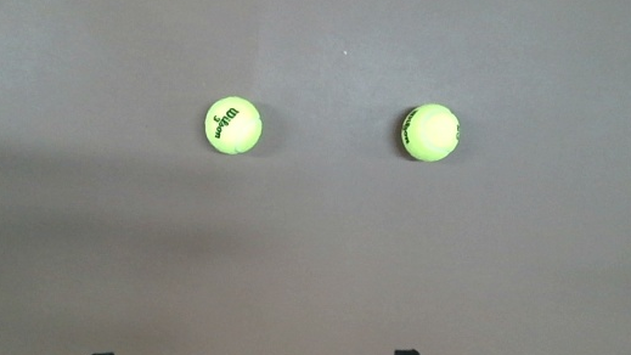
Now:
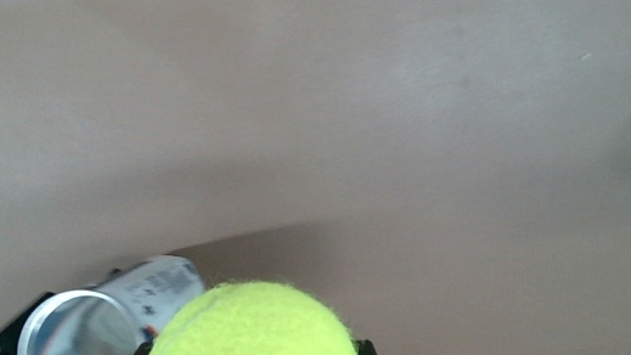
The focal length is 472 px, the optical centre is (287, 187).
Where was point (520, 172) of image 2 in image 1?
[281, 126]
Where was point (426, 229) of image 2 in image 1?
[202, 151]
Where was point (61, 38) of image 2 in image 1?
out of view
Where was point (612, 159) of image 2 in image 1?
[348, 135]
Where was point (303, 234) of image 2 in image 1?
[109, 130]
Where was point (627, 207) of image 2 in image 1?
[352, 174]
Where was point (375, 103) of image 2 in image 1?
[185, 45]
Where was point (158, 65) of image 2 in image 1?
out of view
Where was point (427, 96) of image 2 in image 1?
[225, 51]
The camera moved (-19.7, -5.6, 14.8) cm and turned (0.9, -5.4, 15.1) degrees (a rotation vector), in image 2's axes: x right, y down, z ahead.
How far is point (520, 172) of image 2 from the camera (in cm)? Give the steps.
Same point in image 1: (281, 126)
Lens distortion: small
With the camera's turn undone = (281, 126) rotated by (-0.9, 5.4, -15.1) degrees = (310, 131)
Parallax in x = 310 - 520 = -210 px
Pixels from centre = 310 - 287 = 23 px
Depth = (focal length * move right - pixels from centre * move ahead) / parallax = (472 * (-19.7) - 23 * 14.8) / (-210) = (-9298.4 - 340.4) / (-210) = -9638.8 / (-210) = 45.9 cm
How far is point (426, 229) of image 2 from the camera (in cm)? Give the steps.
Same point in image 1: (202, 151)
Lens distortion: small
With the camera's turn undone = (202, 151) rotated by (-0.9, 5.4, -15.1) degrees = (241, 176)
Parallax in x = 241 - 426 = -185 px
Pixels from centre = 241 - 287 = -46 px
Depth = (focal length * move right - pixels from centre * move ahead) / parallax = (472 * (-19.7) - (-46) * 14.8) / (-185) = (-9298.4 - (-680.8)) / (-185) = -8617.6 / (-185) = 46.6 cm
